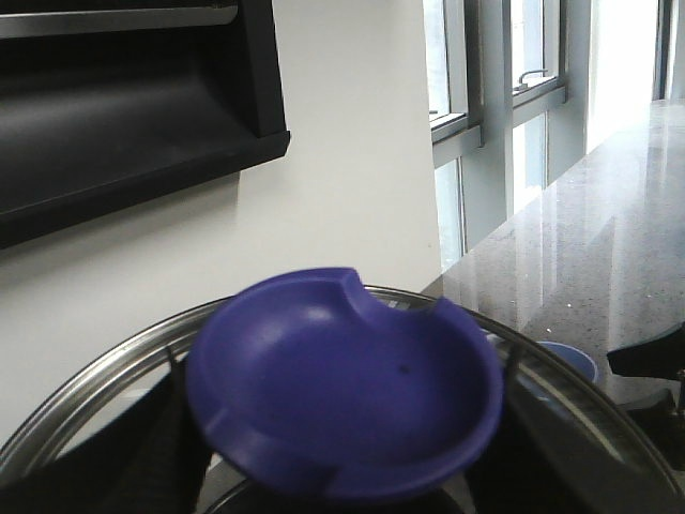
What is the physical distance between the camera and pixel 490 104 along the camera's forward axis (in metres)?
1.72

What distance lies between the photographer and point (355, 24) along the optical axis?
64.1cm

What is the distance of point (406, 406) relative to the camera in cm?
8.9

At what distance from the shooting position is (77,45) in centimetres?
37.8

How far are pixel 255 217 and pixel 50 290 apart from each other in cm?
21.2

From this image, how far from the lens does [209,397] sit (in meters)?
0.08

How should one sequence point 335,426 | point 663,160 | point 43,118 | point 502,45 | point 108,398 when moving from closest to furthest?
point 335,426 → point 108,398 → point 43,118 → point 663,160 → point 502,45

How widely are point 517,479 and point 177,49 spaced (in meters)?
0.44

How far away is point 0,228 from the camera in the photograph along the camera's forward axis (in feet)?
1.03

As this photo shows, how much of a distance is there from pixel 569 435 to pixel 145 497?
59 mm

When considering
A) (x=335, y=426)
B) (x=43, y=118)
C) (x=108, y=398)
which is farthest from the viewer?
(x=43, y=118)

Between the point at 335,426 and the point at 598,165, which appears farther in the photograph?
the point at 598,165

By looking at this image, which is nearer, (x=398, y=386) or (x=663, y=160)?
(x=398, y=386)

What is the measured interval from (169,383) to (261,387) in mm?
16

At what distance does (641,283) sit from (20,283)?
0.80m

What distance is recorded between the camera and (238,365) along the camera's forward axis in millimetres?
94

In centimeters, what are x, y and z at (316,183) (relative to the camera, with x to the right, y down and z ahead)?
(-3.2, -6.2, 63.0)

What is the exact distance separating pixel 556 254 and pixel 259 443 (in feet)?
3.06

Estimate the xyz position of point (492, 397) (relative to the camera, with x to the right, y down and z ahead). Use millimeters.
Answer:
(24, 26, 84)

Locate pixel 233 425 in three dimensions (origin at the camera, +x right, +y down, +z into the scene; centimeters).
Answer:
(-1.6, 2.8, 7.9)

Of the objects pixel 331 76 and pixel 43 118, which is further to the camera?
pixel 331 76

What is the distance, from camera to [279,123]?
475 millimetres

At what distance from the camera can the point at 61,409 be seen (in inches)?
6.07
